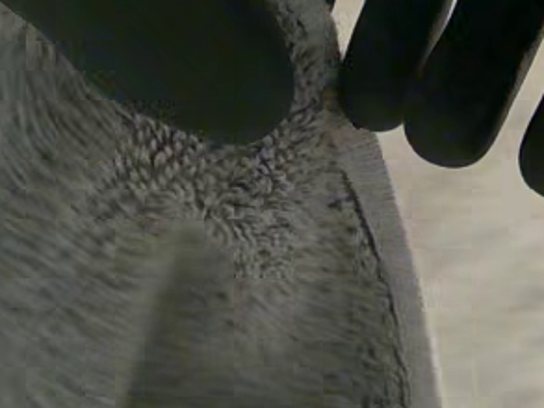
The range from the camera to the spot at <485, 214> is 60.4 cm.
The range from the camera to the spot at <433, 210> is 61.6 cm.
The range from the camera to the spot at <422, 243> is 61.2 cm.
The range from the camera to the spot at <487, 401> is 55.7 cm.
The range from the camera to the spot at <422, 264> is 60.7 cm.
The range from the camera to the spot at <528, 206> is 59.8 cm.
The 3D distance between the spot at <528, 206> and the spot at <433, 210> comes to 7.9 cm.
